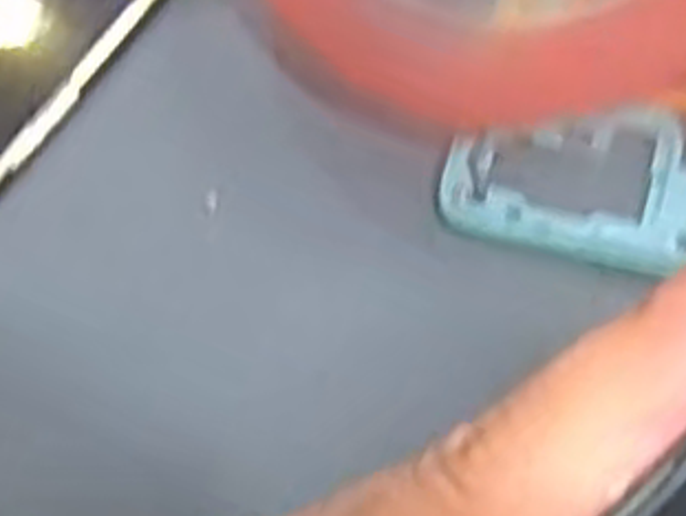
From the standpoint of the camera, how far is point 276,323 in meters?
0.27

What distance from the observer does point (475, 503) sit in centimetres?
16.1

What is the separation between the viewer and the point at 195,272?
0.28 m

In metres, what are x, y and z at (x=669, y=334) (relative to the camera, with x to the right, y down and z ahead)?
(0.037, 0.009, 0.163)

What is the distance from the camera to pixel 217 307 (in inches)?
10.69

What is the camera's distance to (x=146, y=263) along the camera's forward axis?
0.904 feet

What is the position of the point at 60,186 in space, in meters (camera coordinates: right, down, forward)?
(-0.055, -0.014, 0.285)

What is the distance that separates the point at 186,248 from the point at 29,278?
29 mm

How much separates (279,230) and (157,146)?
31 millimetres

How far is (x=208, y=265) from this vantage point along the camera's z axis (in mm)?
275

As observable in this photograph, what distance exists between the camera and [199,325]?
0.27 m

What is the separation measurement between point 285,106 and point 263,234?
2.7 centimetres

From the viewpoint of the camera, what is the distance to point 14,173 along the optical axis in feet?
0.94

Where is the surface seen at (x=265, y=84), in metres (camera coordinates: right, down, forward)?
(-0.015, -0.035, 0.289)

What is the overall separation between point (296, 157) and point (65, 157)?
46mm

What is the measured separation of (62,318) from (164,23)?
0.216ft

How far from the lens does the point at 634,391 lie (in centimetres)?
16.1
